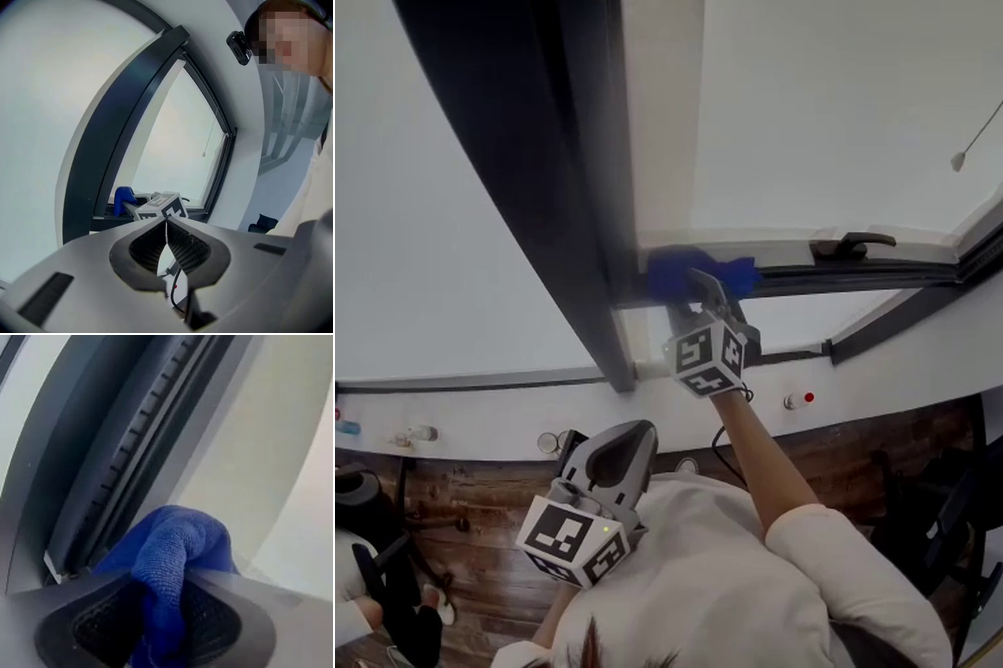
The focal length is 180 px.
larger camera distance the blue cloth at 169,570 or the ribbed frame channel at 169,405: the ribbed frame channel
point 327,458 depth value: 0.118m
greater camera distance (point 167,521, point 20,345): point 20,345
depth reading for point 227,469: 0.159m
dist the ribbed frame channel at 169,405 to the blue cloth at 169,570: 0.104m
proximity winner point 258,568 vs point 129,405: point 129,405
